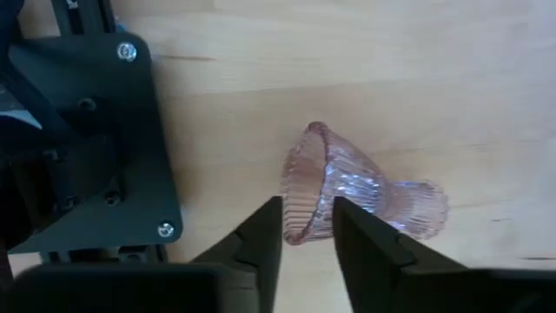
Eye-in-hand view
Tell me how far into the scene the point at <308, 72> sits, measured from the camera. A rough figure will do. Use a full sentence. The camera sees the point at <308, 72> at a depth of 0.17 m.
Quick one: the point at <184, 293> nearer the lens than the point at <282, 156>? Yes
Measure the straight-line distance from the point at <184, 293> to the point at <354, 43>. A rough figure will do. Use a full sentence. The actual distance between the point at <184, 293> and the point at <354, 43> is close to 0.17 m.
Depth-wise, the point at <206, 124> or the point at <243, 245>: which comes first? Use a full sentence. Comparing the point at <206, 124> with the point at <243, 245>, the nearer to the camera is the point at <243, 245>.
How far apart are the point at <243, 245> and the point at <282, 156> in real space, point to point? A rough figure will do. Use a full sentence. The straight-line distance between the point at <243, 245> and the point at <282, 156> is 0.12 m.
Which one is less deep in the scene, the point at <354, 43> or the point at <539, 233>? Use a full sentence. The nearer to the camera, of the point at <354, 43> and the point at <539, 233>, is the point at <354, 43>.
